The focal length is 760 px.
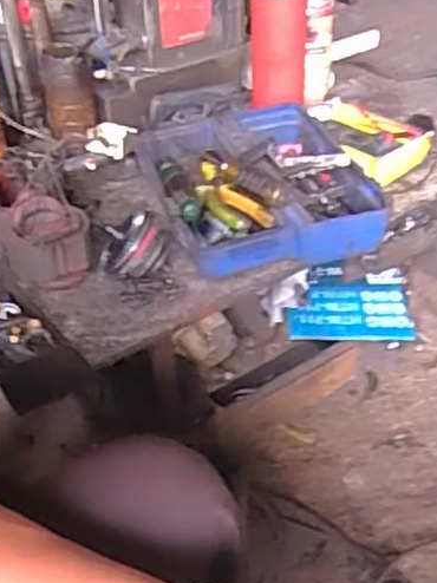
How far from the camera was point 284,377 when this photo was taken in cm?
105.3

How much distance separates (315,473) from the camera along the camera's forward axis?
102.1 centimetres

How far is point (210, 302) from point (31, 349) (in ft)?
0.657

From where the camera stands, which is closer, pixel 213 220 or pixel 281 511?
pixel 213 220

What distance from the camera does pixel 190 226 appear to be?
0.829m

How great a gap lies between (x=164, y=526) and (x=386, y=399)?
0.739 metres

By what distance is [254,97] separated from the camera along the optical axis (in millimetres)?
1143

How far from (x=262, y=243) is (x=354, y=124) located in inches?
13.74

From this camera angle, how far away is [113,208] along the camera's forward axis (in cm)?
99.6

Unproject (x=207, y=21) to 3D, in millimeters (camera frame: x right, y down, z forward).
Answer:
(-16, -391, 1117)

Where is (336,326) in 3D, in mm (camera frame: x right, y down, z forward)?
(169, 50, 1093)

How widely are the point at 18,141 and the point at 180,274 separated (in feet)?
0.961

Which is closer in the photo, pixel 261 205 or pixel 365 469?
pixel 261 205

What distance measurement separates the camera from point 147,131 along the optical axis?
0.991 metres

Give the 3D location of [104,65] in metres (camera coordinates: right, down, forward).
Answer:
(-0.162, -0.320, 1.092)

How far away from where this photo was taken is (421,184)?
1.017 m

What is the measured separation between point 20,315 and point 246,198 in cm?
28.7

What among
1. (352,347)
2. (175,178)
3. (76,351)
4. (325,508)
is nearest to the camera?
(76,351)

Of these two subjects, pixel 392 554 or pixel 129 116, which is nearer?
pixel 392 554

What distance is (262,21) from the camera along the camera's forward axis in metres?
1.073

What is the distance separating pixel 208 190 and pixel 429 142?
33.8cm

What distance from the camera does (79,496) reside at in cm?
44.2

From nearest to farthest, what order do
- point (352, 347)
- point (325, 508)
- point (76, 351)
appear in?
1. point (76, 351)
2. point (325, 508)
3. point (352, 347)
